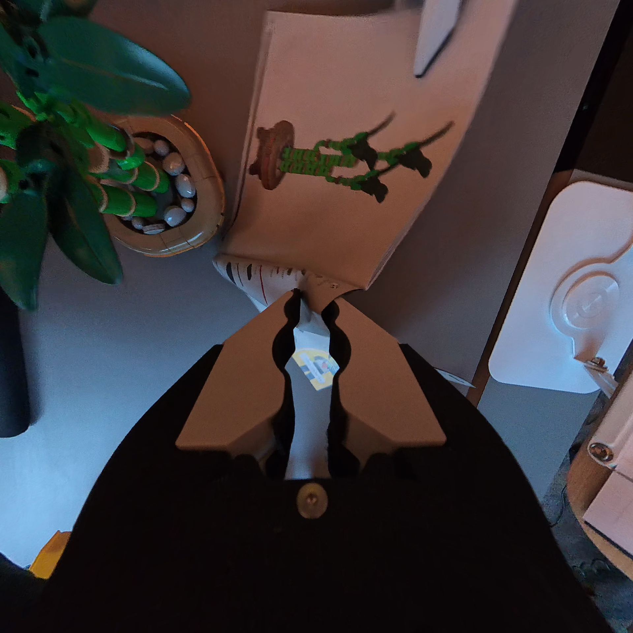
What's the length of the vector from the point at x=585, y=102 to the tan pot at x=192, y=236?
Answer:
Approx. 37.9 centimeters.
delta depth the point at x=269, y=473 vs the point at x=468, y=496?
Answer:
Approx. 28.6 centimeters.
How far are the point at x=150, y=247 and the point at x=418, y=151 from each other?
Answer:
Approx. 21.0 centimeters.
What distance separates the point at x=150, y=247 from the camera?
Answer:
Approx. 20.6 centimeters.
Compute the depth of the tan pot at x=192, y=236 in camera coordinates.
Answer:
Approx. 20.6 centimeters.
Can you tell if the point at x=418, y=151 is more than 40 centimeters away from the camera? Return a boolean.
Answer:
False
